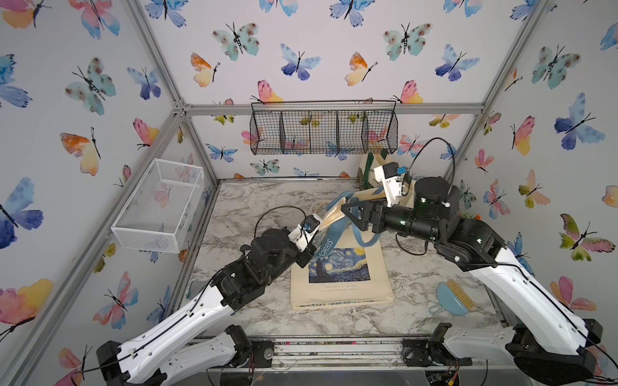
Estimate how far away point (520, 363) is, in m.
0.45
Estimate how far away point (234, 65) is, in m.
0.85
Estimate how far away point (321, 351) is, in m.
0.77
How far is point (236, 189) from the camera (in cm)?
120.4
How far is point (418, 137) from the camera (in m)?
1.09
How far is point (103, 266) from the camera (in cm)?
64.6
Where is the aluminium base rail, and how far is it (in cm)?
(421, 353), 74.8 cm
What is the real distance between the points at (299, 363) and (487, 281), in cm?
59.9
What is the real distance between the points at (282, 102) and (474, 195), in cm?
90.8
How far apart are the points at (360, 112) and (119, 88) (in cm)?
77.6
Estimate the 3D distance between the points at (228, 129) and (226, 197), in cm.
32.4
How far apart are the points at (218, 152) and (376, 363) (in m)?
1.05
